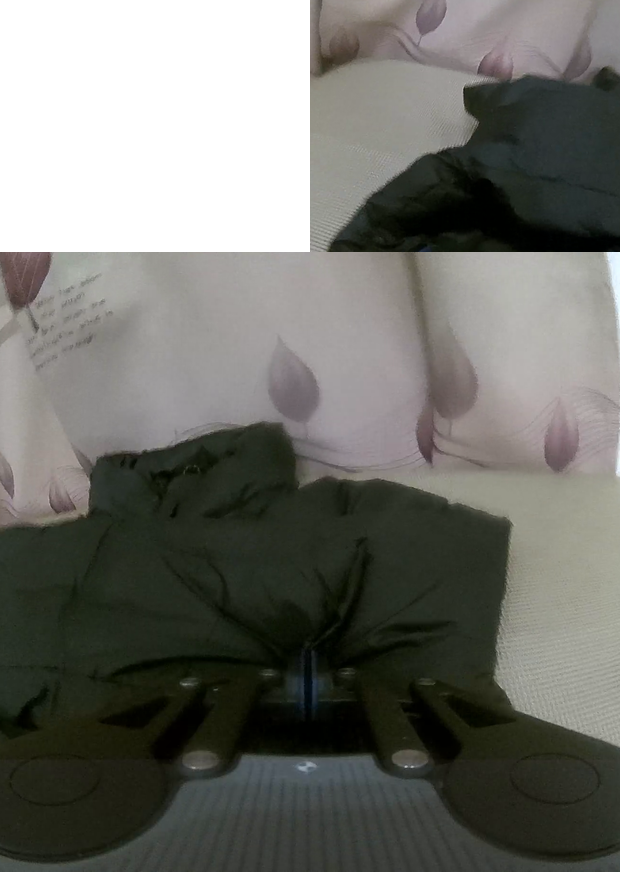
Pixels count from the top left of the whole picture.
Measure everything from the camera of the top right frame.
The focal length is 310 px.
* **range to the spot at (x=432, y=74):** 0.47 meters
* **further back: the spot at (x=537, y=58) or the spot at (x=374, y=109):** the spot at (x=537, y=58)
* **depth offset the spot at (x=440, y=16) relative to the spot at (x=380, y=166):** 0.23 meters
* **the spot at (x=397, y=21) or the spot at (x=543, y=4) in front:** the spot at (x=543, y=4)
* **spatial distance the spot at (x=543, y=4) to the spot at (x=537, y=58):** 0.09 meters
* **real distance the spot at (x=440, y=16) to the spot at (x=432, y=74):** 0.10 meters
